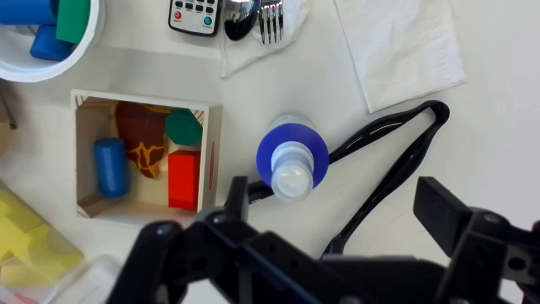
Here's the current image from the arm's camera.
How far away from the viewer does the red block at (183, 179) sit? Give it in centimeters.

33.4 centimeters

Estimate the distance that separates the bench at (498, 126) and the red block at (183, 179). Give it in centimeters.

34.9 centimeters

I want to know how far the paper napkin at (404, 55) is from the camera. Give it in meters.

0.330 meters

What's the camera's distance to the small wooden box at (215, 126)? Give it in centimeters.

32.7 centimeters

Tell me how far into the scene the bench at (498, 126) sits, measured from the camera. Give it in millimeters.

342 millimeters

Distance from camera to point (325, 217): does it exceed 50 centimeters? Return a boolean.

False

